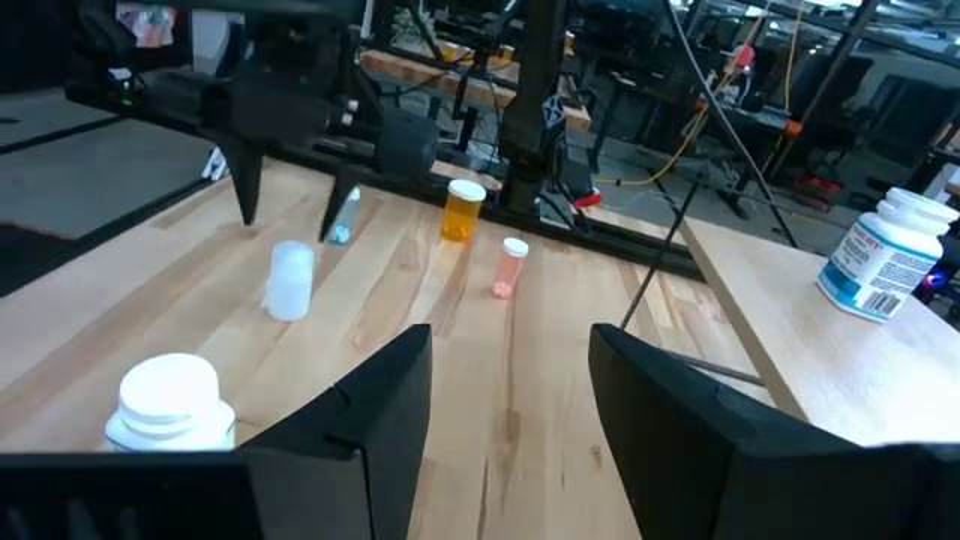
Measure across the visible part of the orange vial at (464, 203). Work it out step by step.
Real size ≈ 7.4 cm
Edges: (458, 240), (468, 181)
Size in the image = √((468 - 458)² + (240 - 181)²) = 60 px
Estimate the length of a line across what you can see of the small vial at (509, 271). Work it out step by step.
Real size ≈ 6.5 cm
Edges: (503, 297), (517, 239)
Size in the image = √((517 - 503)² + (297 - 239)²) = 60 px
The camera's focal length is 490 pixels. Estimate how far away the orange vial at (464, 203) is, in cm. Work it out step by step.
Distance = focal length · real size / size in the image = 490 · 7.4 / 60 = 60.4 cm
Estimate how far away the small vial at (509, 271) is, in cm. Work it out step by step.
Distance = focal length · real size / size in the image = 490 · 6.5 / 60 = 53.1 cm
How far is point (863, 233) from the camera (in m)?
0.331
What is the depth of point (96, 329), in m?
0.348
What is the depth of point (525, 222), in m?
0.686
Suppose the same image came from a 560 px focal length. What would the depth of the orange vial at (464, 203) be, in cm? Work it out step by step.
Distance = focal length · real size / size in the image = 560 · 7.4 / 60 = 69.1 cm
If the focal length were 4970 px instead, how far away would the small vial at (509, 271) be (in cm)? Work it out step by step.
Distance = focal length · real size / size in the image = 4970 · 6.5 / 60 = 538.4 cm
